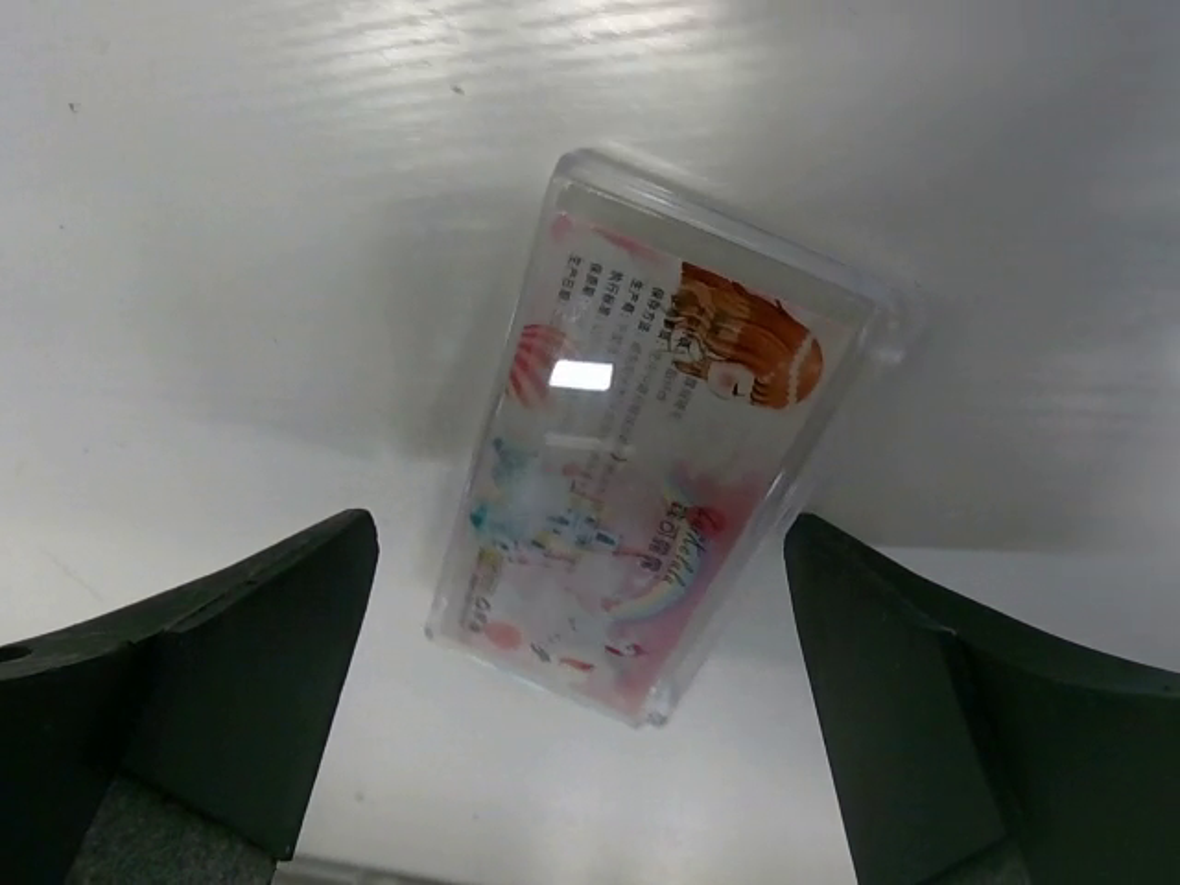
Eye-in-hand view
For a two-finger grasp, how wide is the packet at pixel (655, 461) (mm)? I'd put it at 66 mm.
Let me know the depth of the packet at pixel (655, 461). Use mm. 145 mm.
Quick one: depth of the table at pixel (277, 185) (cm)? 13.4 cm from the camera.
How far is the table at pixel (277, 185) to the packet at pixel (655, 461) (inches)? About 3.5 in.
